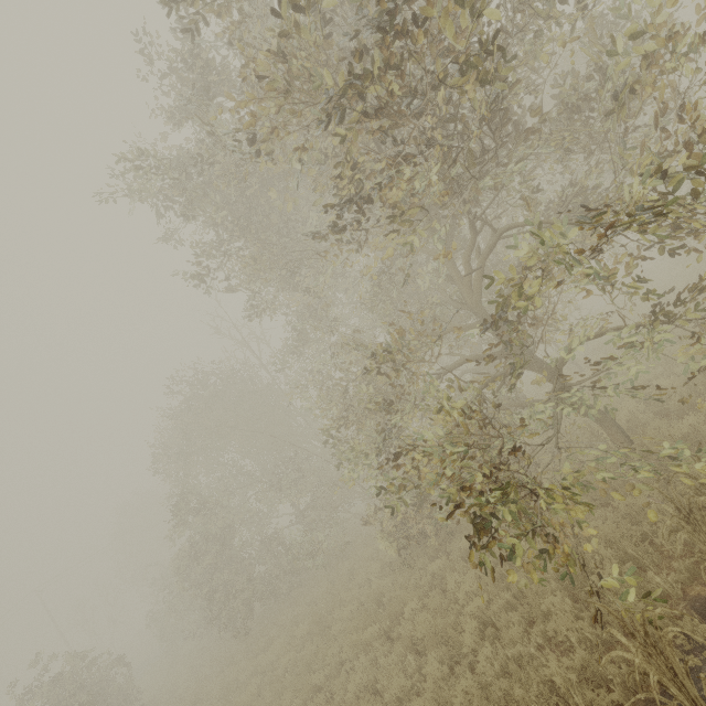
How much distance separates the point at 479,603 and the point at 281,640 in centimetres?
868

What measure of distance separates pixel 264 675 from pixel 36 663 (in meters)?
11.8

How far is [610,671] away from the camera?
479 cm

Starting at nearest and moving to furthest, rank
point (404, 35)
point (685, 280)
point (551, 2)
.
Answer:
point (404, 35) → point (551, 2) → point (685, 280)

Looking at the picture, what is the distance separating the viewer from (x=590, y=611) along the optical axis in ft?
20.0

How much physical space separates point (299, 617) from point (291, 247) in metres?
14.0

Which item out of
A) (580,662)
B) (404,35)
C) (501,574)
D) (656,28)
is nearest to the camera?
(404,35)

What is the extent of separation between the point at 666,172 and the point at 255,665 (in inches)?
692

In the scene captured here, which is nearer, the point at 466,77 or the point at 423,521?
the point at 466,77

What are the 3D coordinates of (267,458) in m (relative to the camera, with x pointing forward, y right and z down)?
(21.11, -5.11, 6.30)

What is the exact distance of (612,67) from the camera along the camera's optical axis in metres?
4.51

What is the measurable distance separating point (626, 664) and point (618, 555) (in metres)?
1.72

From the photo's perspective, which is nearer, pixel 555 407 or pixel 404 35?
pixel 404 35

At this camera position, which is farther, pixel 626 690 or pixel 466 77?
pixel 626 690

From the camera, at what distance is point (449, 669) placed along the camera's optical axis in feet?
23.6

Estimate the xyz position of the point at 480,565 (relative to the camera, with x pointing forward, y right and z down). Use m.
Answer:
(4.23, 1.53, 2.54)

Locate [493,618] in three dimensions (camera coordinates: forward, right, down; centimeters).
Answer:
(694, 276, 521)

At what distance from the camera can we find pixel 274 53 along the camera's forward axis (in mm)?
3832

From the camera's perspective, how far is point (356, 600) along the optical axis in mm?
11578

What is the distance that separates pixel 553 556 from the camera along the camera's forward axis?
13.8 ft

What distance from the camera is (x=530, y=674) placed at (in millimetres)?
5602

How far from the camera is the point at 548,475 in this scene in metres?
9.34
